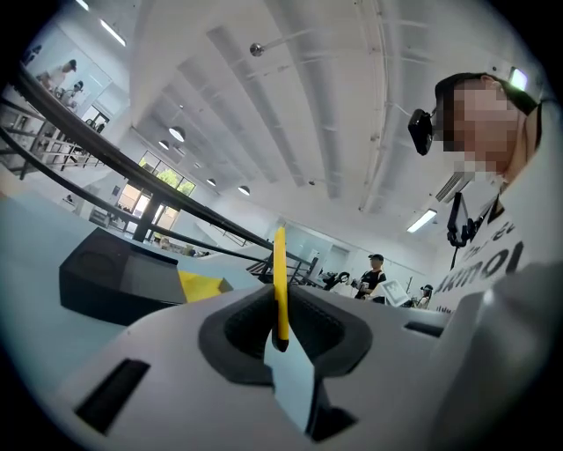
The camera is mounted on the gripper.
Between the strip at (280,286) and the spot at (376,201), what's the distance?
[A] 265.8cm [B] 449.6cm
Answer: [B] 449.6cm
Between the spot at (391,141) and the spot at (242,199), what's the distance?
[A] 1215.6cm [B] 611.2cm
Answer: [B] 611.2cm
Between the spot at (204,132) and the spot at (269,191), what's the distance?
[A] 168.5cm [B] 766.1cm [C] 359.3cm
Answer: [C] 359.3cm
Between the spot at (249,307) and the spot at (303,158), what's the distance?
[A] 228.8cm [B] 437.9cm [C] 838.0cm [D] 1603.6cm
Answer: [B] 437.9cm
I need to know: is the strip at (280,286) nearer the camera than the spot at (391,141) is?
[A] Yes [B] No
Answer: [A] Yes
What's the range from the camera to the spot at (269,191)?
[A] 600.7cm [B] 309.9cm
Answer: [A] 600.7cm
